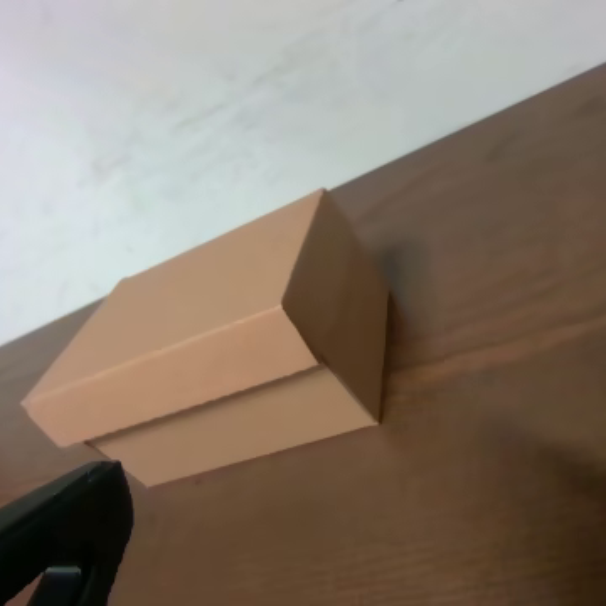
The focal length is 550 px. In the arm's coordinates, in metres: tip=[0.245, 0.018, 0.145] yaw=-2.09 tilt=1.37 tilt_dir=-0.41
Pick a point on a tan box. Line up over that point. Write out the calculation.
Tan box: pixel (216, 371)
Spot straight below the gripper: below the image
Offset right in the image: about -0.140 m
Offset up in the image: about 0.156 m
Image right, in the arm's axes = (cos(yaw), sin(yaw)) = (cos(-2.09), sin(-2.09)) = (-0.496, -0.868)
Image up, in the arm's axes = (-sin(yaw), cos(yaw)) = (0.868, -0.496)
Move = offset right * image right + offset up * image up = -0.140 * (-0.496, -0.868) + 0.156 * (0.868, -0.496) = (0.205, 0.044) m
Target = tip + move = (0.245, 0.018) + (0.205, 0.044) = (0.450, 0.062) m
Length of the move = sqrt(0.205^2 + 0.044^2) = 0.210 m
Lined up already (within 0.02 m)? 0.210 >= 0.02, so no
